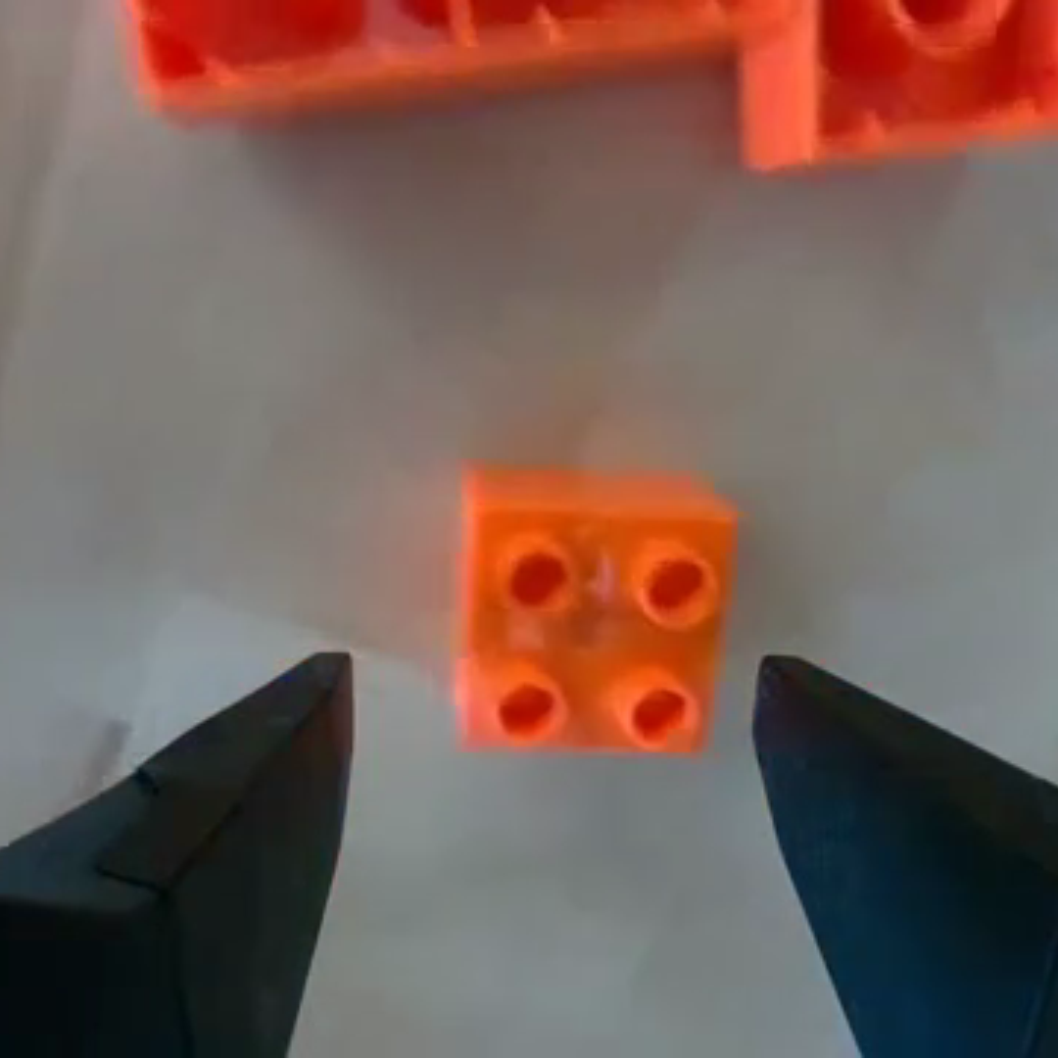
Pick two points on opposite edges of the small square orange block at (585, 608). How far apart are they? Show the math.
Real size ~ 3.4 cm
Endpoints: (458, 605), (725, 613)
Size in the image = sqrt((725 - 458)**2 + (613 - 605)**2) = 267 px
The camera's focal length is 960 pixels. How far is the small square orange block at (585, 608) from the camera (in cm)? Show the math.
Depth = focal length * real size / size in the image = 960 * 3.4 / 267 = 12.2 cm
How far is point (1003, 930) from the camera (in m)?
0.064
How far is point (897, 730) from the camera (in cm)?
8.5
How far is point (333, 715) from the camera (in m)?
0.094
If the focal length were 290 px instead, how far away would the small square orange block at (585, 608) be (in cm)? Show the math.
Depth = focal length * real size / size in the image = 290 * 3.4 / 267 = 3.7 cm
